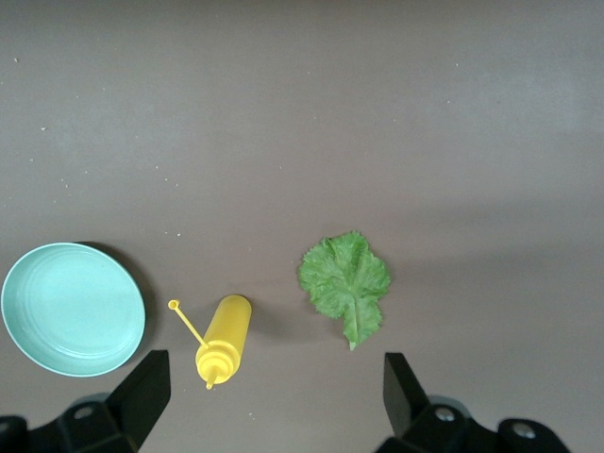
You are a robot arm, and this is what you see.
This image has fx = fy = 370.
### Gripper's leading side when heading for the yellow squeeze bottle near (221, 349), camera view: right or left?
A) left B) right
A)

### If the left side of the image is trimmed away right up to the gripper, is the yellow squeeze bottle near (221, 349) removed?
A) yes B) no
A)

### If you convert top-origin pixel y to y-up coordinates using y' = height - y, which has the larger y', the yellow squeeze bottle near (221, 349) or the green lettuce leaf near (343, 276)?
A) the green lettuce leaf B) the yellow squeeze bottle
A)

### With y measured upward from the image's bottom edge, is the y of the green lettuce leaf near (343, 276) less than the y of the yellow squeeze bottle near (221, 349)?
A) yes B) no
B)

